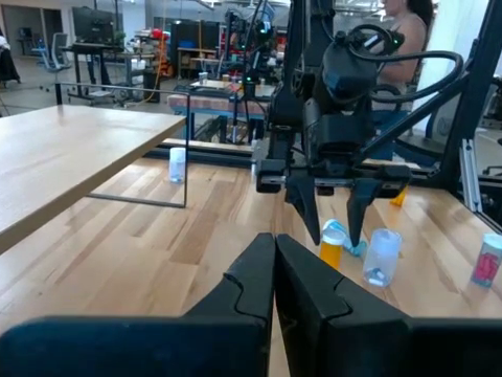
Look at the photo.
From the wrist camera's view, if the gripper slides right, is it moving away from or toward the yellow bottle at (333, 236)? toward
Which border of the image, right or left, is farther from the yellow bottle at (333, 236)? left
